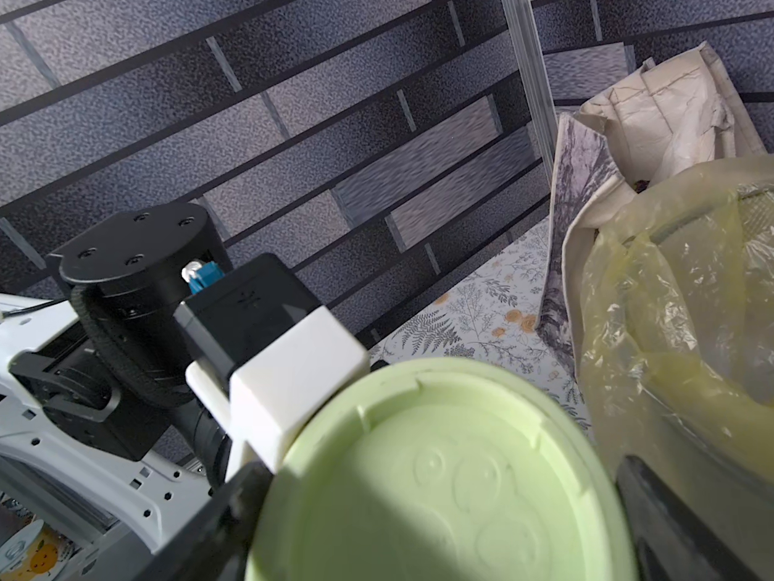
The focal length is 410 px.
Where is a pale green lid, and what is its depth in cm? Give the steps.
Location: (441, 499)
Edge pixels: (271, 485), (612, 485)
Span in the image = 612 - 271 = 341 px
Physical span ~ 6.4 cm
Depth = focal length * physical span / span in the image = 410 * 6.4 / 341 = 7.7 cm
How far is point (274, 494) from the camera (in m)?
0.080
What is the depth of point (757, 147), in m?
0.516
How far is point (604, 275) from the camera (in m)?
0.270
